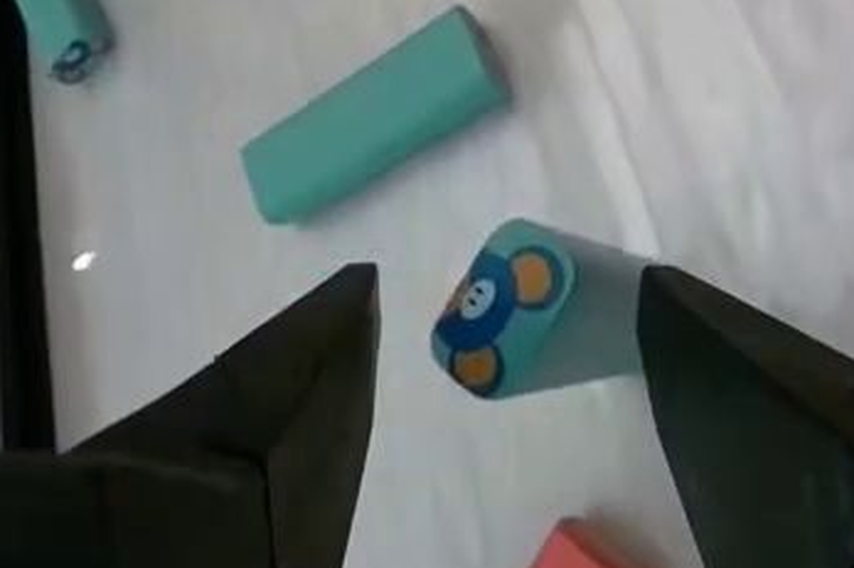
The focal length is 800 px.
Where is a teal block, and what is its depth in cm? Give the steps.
Position in the image: (431, 87)
Opposite edges: (252, 189), (489, 49)
Size in pixels = √((489 - 252)² + (189 - 49)²) = 275 px
Actual size ≈ 7.3 cm
Depth = focal length · actual size / size in pixels = 800 · 7.3 / 275 = 21.2 cm
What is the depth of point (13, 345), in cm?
27.3
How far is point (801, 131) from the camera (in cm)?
16.6
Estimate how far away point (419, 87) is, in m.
0.195
